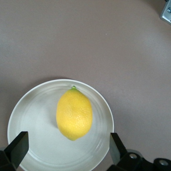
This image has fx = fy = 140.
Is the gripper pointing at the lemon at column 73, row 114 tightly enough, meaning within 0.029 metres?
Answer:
Yes.
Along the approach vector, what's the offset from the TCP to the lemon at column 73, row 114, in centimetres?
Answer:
5.4 centimetres.
